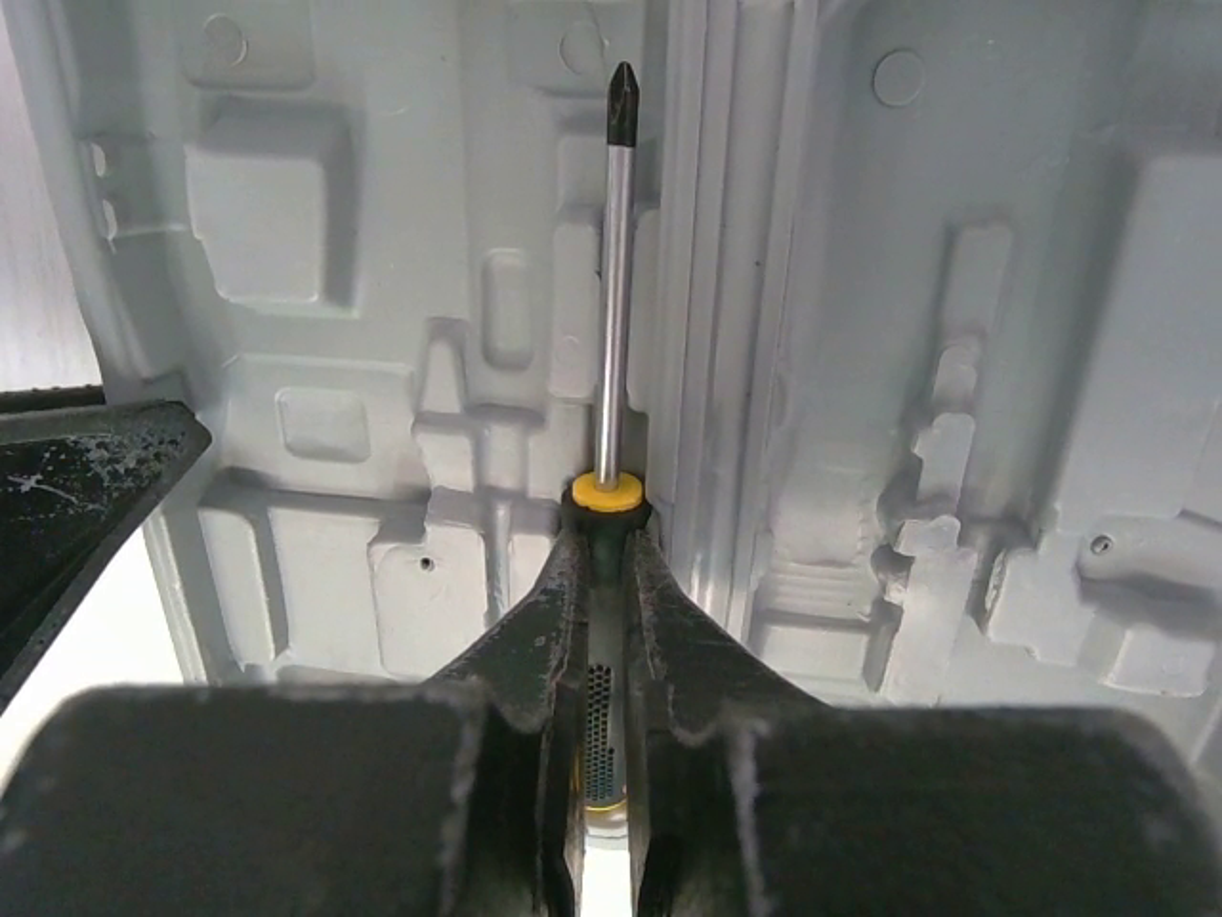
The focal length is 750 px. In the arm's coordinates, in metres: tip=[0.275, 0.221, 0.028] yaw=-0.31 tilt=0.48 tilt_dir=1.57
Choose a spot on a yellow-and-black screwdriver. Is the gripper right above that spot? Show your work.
Yellow-and-black screwdriver: at (611, 287)
Where the gripper would land: (607, 542)
Offset right in the image ~ 0.001 m
Offset up in the image ~ 0.052 m
Image right, in the arm's axes = (cos(yaw), sin(yaw)) = (cos(-0.31), sin(-0.31)) = (0.952, -0.305)
Image up, in the arm's axes = (-sin(yaw), cos(yaw)) = (0.305, 0.952)
Move = offset right * image right + offset up * image up = 0.001 * (0.952, -0.305) + 0.052 * (0.305, 0.952) = (0.017, 0.049) m
Goal = tip + move = (0.275, 0.221) + (0.017, 0.049) = (0.292, 0.270) m
Length of the move = sqrt(0.017**2 + 0.049**2) = 0.052 m
Lined up (within 0.02 m)? 0.052 >= 0.02, so no
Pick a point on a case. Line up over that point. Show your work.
Case: at (287, 230)
Where the gripper would land: (607, 542)
Offset right in the image ~ -0.063 m
Offset up in the image ~ 0.059 m
Image right, in the arm's axes = (cos(yaw), sin(yaw)) = (cos(-0.31), sin(-0.31)) = (0.952, -0.305)
Image up, in the arm's axes = (-sin(yaw), cos(yaw)) = (0.305, 0.952)
Move = offset right * image right + offset up * image up = -0.063 * (0.952, -0.305) + 0.059 * (0.305, 0.952) = (-0.042, 0.075) m
Goal = tip + move = (0.275, 0.221) + (-0.042, 0.075) = (0.233, 0.296) m
Length of the move = sqrt((-0.042)**2 + 0.075**2) = 0.086 m
Already lined up (within 0.02 m)? 0.086 >= 0.02, so no
